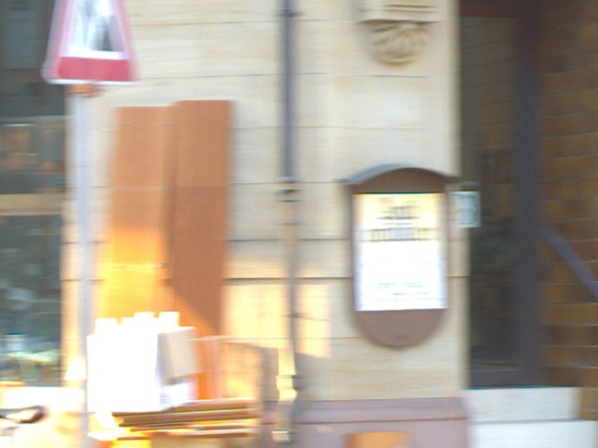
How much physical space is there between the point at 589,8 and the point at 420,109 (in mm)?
1797

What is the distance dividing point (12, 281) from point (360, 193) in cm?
350

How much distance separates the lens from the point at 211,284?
14016 mm

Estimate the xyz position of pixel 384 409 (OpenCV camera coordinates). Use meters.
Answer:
(0.46, 0.97, 14.00)

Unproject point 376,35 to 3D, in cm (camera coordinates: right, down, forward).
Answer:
(41, -99, 1404)

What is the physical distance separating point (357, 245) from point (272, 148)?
27.0 inches

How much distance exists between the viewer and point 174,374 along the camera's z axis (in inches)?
518

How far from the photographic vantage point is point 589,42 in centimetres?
1540

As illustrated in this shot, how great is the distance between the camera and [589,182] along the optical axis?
1542cm

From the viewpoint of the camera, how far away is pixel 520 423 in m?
15.1

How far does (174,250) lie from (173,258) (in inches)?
1.7

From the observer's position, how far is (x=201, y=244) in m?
14.0

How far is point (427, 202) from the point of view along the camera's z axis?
1416 centimetres

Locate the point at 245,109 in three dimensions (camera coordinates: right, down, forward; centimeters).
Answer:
(-28, -61, 1409)

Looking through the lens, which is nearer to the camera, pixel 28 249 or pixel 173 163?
pixel 173 163

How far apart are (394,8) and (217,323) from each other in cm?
189

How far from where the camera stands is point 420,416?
46.2 ft

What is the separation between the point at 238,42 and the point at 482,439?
2481 mm

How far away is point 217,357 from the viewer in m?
13.8
